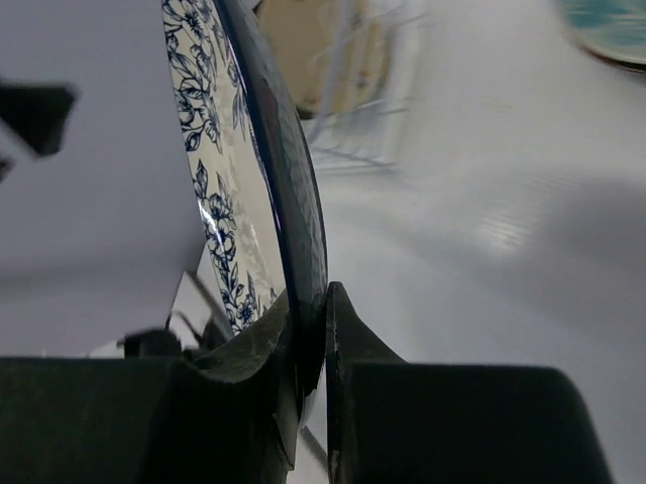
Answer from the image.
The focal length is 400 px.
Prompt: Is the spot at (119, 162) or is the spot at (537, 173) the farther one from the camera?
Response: spot at (119, 162)

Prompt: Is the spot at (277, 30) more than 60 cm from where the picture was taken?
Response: nope

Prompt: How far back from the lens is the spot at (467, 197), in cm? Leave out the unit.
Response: 34.9

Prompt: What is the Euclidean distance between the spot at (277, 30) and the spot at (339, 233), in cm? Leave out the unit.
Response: 23.6

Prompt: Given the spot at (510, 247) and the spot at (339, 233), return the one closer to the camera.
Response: spot at (510, 247)

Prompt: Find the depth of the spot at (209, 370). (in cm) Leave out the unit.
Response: 6.5

